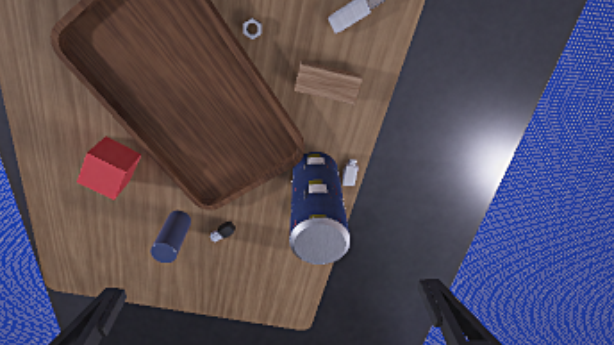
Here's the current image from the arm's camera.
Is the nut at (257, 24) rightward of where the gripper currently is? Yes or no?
No

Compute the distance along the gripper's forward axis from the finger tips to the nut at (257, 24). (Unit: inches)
Around 10.8 in forward.

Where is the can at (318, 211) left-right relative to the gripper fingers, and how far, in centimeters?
It's 3.4 cm right.

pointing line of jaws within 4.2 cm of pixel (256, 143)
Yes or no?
No

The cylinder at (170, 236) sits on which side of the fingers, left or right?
The cylinder at (170, 236)? left.

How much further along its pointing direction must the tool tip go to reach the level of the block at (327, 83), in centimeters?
26.2 cm more.

